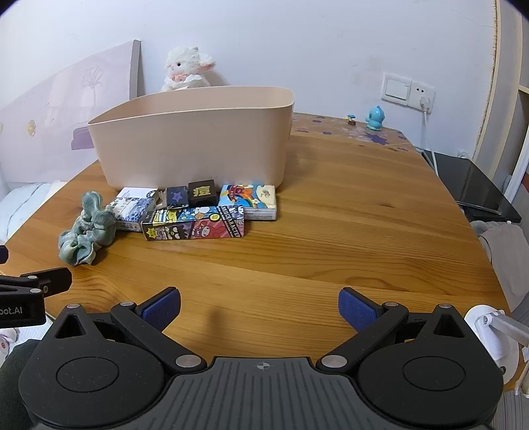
Q1. Splitting the image down the middle and listing items per half, on which half's list, left or right, does the blue figurine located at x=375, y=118 appear?
A1. right

Q2. If the blue figurine were shoved to the right across the picture, would it head toward the middle or the edge?
A2. the edge

